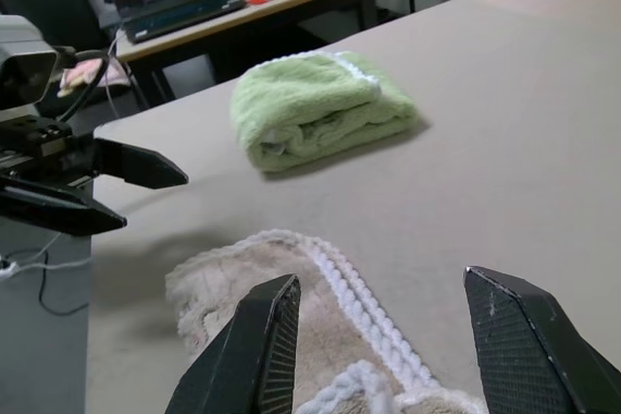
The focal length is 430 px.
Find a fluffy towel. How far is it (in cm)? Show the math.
Pixel: (310, 106)
Edges: (236, 128), (387, 79)
Size in pixels = sqrt((387 - 236)^2 + (128 - 79)^2) = 159 px
True size: about 14.7 cm
Depth = focal length * true size / size in pixels = 430 * 14.7 / 159 = 39.8 cm
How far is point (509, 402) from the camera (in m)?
0.08
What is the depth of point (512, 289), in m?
0.08
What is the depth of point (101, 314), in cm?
29.9
